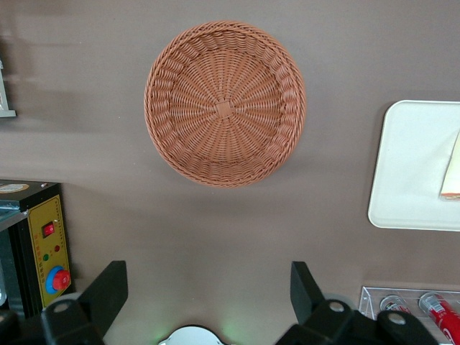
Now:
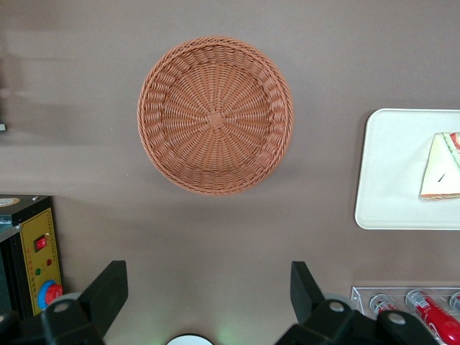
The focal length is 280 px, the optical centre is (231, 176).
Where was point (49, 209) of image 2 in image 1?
[58, 196]
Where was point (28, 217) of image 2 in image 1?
[36, 203]
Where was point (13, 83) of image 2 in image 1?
[22, 69]
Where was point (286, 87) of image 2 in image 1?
[299, 75]
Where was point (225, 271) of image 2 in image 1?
[231, 264]
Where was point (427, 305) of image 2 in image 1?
[442, 309]
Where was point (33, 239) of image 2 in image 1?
[41, 225]
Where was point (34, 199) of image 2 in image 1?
[42, 186]
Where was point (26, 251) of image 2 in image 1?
[34, 236]
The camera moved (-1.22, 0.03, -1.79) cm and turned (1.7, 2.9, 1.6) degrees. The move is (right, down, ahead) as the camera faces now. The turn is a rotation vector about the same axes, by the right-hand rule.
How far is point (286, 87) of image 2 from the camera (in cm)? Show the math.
Match in image 1: (299, 75)
Lens distortion: small
With the camera's turn undone = (299, 75) rotated by (-1.7, -2.9, -1.6) degrees = (281, 84)
Disparity in x = 281 - 286 = -5 px, too small to triangulate
Depth by eye ≈ 50.4 cm
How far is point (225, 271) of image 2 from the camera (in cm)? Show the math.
Match in image 1: (231, 264)
Lens distortion: small
With the camera's turn undone = (231, 264) rotated by (-1.7, -2.9, -1.6) degrees = (219, 273)
Disparity in x = 219 - 225 = -6 px, too small to triangulate
Depth by eye ≈ 66.1 cm
